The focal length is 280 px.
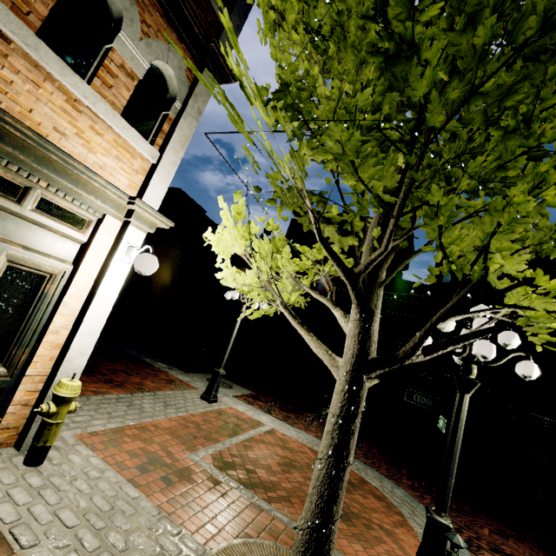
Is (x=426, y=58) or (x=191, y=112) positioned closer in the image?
(x=426, y=58)

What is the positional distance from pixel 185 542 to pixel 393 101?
4.61m

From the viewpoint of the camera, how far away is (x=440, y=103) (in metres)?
1.30

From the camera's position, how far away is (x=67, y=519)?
8.77 ft

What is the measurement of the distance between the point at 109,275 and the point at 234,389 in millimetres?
7986

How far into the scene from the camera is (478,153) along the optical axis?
6.10 feet

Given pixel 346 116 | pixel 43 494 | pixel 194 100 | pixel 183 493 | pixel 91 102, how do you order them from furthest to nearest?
pixel 194 100, pixel 183 493, pixel 91 102, pixel 43 494, pixel 346 116

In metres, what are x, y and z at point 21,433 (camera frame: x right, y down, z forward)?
(-3.13, 1.90, 3.39)

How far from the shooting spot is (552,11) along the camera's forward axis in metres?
0.97

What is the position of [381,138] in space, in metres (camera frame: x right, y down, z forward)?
(0.86, -1.16, 2.31)

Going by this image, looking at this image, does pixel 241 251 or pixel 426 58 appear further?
pixel 241 251

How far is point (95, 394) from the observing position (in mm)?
5664

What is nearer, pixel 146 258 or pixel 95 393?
pixel 146 258

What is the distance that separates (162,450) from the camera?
4.50m

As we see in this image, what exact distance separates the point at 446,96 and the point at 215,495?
16.1 feet

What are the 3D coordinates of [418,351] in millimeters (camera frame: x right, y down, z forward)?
(1193, 624, 2363)

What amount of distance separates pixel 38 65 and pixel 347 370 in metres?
4.37

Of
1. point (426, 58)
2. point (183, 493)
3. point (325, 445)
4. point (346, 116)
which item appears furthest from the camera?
point (183, 493)

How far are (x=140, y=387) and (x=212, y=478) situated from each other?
12.2 ft

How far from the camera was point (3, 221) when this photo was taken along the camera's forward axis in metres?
3.01

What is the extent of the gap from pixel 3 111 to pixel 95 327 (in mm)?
2523

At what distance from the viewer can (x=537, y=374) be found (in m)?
3.58

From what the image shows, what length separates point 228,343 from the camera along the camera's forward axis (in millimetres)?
7996
